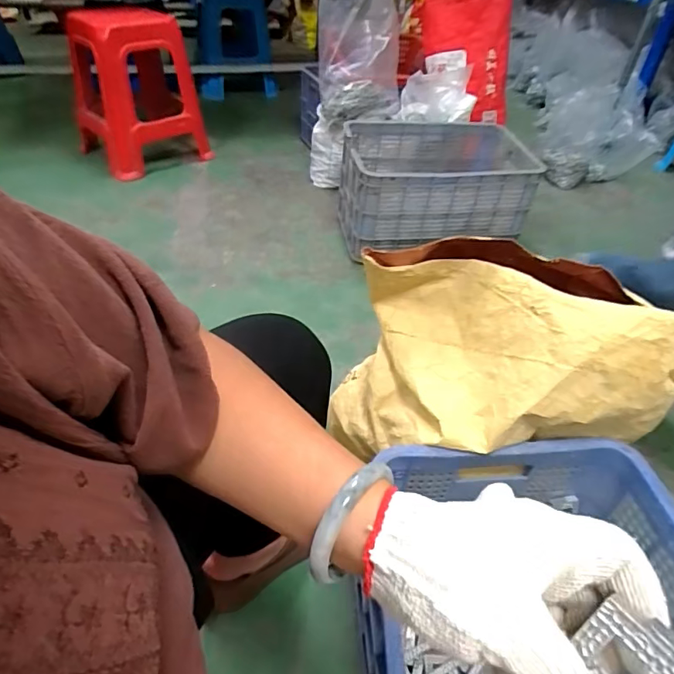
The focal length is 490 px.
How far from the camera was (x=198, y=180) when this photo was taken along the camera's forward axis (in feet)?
5.794

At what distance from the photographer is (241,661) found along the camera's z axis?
0.655 meters

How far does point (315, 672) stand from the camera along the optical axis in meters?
0.633

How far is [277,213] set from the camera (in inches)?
60.04

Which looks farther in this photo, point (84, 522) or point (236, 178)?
point (236, 178)

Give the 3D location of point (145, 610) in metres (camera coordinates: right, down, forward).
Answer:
(-0.086, 0.122, 0.219)

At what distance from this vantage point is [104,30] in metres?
1.441

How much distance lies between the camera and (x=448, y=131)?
4.830ft

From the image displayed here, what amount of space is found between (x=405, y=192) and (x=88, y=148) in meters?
1.360

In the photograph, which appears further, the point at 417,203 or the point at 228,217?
the point at 228,217

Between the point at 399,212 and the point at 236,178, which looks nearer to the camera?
the point at 399,212

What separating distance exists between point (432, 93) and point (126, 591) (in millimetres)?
1636

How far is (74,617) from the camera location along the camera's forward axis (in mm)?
182

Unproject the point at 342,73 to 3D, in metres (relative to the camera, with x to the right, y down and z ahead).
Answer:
(0.019, -0.867, 1.609)

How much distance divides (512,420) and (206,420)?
42.0cm

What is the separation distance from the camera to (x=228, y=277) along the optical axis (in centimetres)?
140.4

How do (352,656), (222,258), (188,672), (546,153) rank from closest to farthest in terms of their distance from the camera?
1. (188,672)
2. (352,656)
3. (222,258)
4. (546,153)

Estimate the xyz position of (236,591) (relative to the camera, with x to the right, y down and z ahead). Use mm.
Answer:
(-143, 364, 698)

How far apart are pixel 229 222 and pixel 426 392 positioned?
112.8 cm

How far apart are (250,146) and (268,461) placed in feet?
6.741

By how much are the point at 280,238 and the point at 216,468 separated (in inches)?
50.70

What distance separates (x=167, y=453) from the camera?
26.0 centimetres

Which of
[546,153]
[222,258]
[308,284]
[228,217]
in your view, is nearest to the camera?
[308,284]
